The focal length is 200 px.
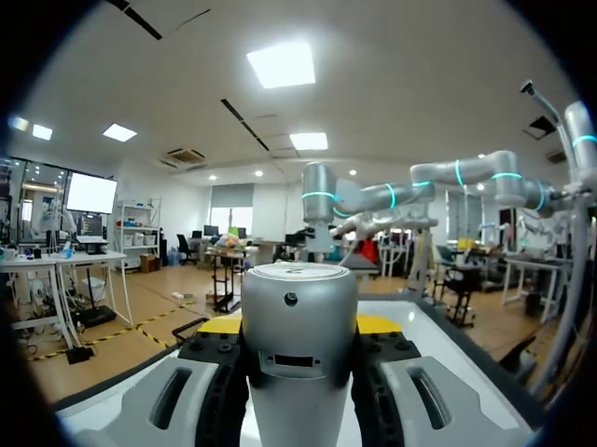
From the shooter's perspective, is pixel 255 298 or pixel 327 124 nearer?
pixel 255 298

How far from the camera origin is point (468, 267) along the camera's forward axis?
1.568 m

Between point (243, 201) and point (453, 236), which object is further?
point (243, 201)

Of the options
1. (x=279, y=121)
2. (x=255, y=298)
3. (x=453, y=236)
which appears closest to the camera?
(x=255, y=298)

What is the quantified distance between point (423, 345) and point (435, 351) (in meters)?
0.040

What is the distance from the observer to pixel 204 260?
4.795 meters

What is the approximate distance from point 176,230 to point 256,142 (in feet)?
10.942

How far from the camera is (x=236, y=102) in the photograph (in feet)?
6.692

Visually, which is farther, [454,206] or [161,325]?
[454,206]

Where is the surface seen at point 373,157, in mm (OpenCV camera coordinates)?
(1441, -1486, 3676)

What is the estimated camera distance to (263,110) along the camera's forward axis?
2270 millimetres

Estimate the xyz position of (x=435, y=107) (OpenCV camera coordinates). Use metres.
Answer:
(1.679, -1.566, 1.726)

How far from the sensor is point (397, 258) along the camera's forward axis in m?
4.117

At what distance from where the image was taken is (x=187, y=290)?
2.714 m

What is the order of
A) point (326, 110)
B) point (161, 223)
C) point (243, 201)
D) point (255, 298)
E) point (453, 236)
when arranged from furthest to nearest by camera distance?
point (243, 201), point (161, 223), point (453, 236), point (326, 110), point (255, 298)

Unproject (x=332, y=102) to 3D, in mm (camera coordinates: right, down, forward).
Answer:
(369, -1603, 2091)

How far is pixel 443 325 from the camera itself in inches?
16.25

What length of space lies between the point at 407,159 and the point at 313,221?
3858 millimetres

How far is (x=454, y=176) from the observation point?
567 millimetres

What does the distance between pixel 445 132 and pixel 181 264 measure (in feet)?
20.986

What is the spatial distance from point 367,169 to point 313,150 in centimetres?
141.0

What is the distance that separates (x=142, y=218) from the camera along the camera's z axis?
3560 mm

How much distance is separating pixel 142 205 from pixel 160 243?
3.581ft
